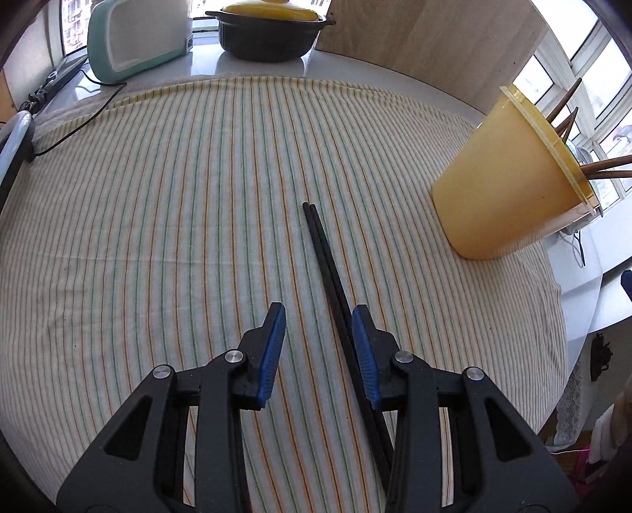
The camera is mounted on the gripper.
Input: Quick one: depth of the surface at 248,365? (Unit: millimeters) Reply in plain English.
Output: From the viewpoint of this photo, the surface at 248,365 is 74 millimeters away.
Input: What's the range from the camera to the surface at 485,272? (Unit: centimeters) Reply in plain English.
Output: The surface at 485,272 sits 20.7 centimeters from the camera.
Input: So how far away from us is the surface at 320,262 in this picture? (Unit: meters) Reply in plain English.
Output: In this image, the depth of the surface at 320,262 is roughly 0.158 meters.
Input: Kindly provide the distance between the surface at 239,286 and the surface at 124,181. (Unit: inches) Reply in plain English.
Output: The surface at 124,181 lies at a distance from the surface at 239,286 of about 5.0 inches.
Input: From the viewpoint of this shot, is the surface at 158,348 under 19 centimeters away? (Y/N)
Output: Y
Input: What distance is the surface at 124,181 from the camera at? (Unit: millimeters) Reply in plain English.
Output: The surface at 124,181 is at a depth of 140 millimeters.
